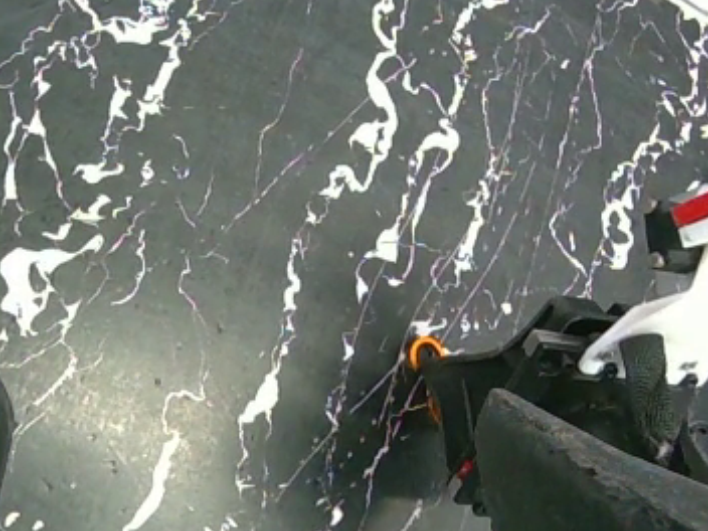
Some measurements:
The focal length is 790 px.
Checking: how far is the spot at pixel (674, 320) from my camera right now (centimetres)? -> 27 cm.
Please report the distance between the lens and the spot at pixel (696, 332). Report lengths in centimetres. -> 28 cm.
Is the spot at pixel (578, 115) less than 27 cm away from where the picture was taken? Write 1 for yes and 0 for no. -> 0
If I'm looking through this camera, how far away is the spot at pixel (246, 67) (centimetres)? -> 42 cm.
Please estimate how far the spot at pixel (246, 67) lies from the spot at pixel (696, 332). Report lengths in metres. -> 0.25 m.
